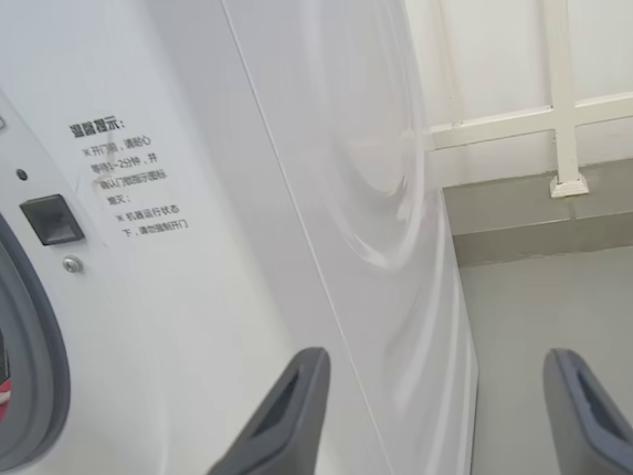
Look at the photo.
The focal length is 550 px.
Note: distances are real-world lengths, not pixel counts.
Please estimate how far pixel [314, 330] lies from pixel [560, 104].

84.2 centimeters.

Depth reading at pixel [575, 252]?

95.5 centimeters.

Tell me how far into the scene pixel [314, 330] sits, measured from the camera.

26.8 centimeters.

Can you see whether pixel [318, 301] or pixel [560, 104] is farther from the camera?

Pixel [560, 104].

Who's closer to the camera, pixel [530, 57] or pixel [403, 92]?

Pixel [403, 92].

